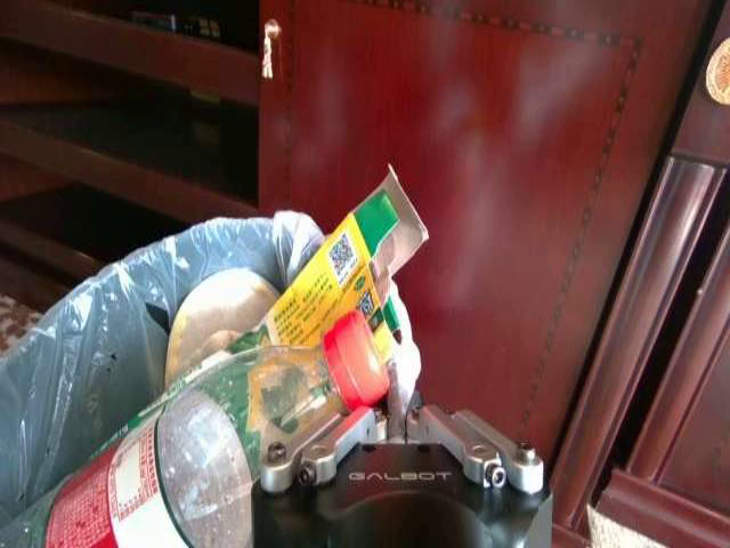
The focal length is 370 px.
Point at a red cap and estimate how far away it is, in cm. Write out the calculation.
Pixel: (358, 373)
Opposite edges: (330, 371), (376, 352)
Size in pixels = √((376 - 330)² + (371 - 352)²) = 50 px
Real size ≈ 2.0 cm
Distance from the camera = focal length · real size / size in pixels = 370 · 2.0 / 50 = 14.8 cm
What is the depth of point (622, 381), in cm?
41.1
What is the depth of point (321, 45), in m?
0.433
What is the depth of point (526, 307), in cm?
43.9
